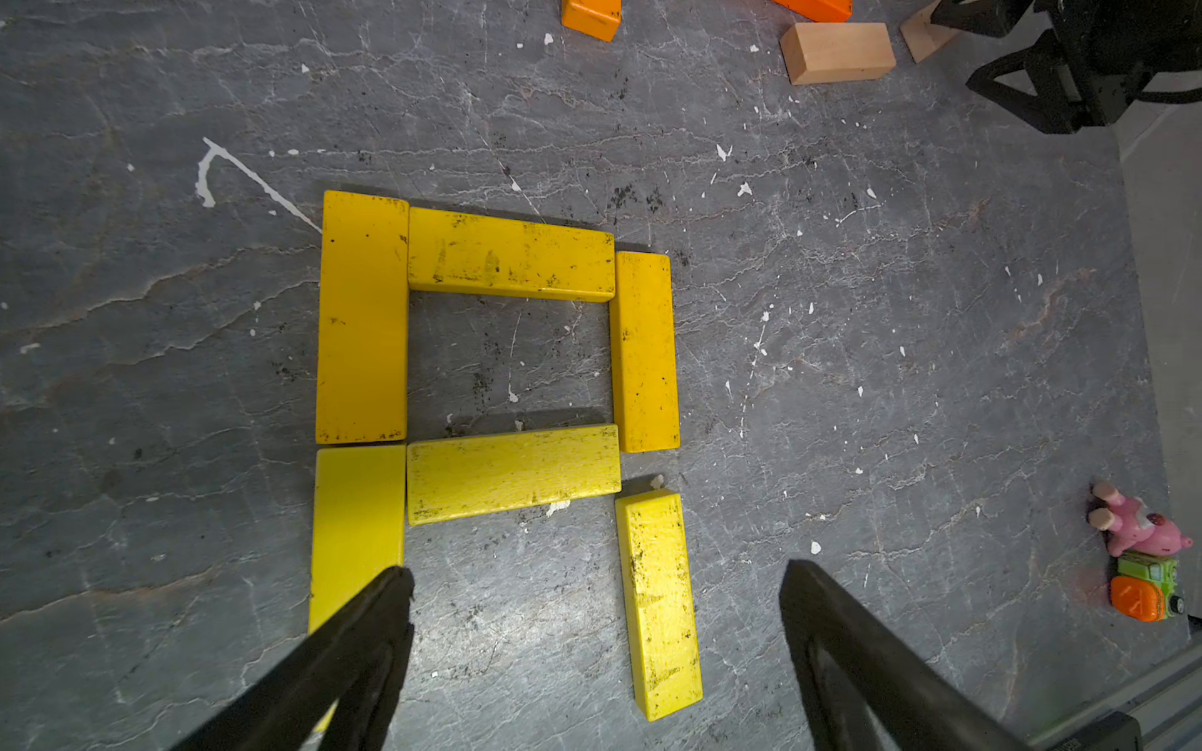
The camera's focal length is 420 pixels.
longest side of one of the yellow blocks (mm): 89
which nearer the tan block vs the yellow blocks: yellow blocks
object width one of the yellow blocks (mm): 32
